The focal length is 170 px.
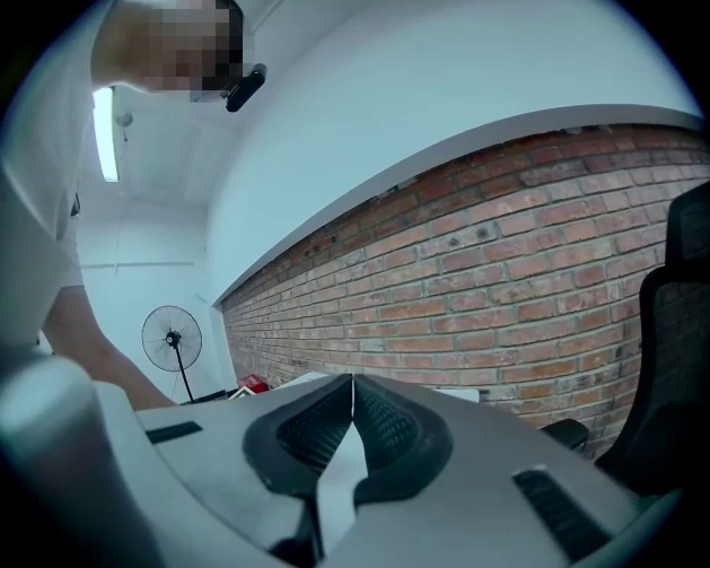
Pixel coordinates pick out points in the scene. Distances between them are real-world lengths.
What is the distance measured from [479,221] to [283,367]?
1.272m

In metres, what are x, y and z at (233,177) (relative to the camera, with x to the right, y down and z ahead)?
(-1.175, -1.021, 1.284)

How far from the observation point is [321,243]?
2.503 ft

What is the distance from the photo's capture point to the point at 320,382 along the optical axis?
0.094 metres

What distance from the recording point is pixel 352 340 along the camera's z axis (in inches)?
26.42

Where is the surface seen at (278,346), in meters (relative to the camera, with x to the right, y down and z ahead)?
(-0.516, 0.417, 1.054)

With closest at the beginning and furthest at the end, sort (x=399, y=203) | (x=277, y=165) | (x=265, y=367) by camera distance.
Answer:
(x=399, y=203)
(x=277, y=165)
(x=265, y=367)

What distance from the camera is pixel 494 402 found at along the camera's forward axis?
35.6 cm

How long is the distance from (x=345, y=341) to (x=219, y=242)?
5.765ft

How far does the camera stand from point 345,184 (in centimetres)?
48.6

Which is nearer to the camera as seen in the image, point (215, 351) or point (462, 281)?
point (462, 281)

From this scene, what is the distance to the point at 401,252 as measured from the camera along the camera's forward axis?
538 millimetres

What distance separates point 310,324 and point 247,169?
1.242 m

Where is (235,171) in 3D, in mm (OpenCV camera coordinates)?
(-1136, -1070, 1251)

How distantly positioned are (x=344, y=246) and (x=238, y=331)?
5.479 ft

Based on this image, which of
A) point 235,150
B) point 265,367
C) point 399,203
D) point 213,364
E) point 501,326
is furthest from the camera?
point 213,364

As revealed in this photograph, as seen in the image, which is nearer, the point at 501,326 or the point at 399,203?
the point at 501,326

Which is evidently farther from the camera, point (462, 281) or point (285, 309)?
point (285, 309)

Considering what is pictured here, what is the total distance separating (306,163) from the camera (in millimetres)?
600

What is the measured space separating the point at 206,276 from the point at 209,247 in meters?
0.431

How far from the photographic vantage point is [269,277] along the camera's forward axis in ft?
3.545

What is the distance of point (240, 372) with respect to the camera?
1755mm

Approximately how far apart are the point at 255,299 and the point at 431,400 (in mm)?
1441
